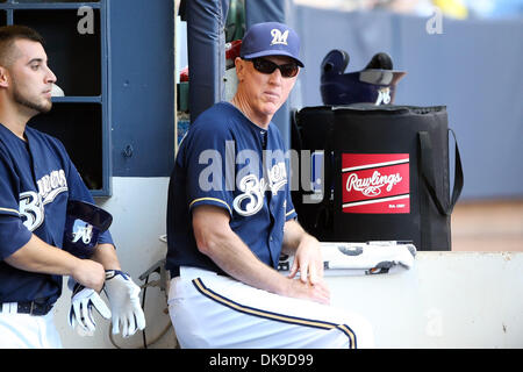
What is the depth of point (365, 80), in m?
7.273
